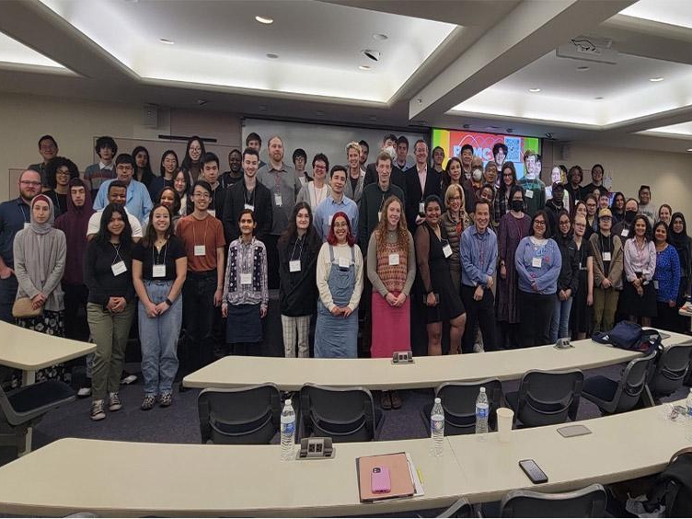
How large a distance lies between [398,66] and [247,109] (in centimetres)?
278

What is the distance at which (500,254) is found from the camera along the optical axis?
4.33 m

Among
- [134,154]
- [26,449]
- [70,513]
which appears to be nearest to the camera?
[70,513]

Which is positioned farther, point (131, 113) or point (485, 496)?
point (131, 113)

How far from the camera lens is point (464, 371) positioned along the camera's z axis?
2.34 metres

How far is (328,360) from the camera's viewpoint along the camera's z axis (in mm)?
2516

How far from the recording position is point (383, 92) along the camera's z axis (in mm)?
6287

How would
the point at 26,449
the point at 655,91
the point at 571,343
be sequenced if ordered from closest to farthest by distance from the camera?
the point at 26,449 < the point at 571,343 < the point at 655,91

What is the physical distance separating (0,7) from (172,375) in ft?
11.8

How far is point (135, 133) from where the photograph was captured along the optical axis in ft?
21.9

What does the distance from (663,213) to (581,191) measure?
3.73ft

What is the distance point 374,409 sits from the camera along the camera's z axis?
6.50ft

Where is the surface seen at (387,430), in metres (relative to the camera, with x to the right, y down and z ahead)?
(0.33, 1.35, 2.94)

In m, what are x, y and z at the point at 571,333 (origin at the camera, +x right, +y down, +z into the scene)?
(2.95, 0.97, 4.84)

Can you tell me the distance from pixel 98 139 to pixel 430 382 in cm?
511

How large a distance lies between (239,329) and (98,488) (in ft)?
7.02

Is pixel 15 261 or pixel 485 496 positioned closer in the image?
pixel 485 496

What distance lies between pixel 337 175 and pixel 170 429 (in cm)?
259

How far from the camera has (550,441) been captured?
1.67 metres

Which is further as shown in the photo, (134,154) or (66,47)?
(134,154)

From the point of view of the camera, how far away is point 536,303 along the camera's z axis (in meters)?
4.07

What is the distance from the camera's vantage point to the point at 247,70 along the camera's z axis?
18.6 ft

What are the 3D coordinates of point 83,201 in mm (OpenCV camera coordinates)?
(-2580, -574, 3653)
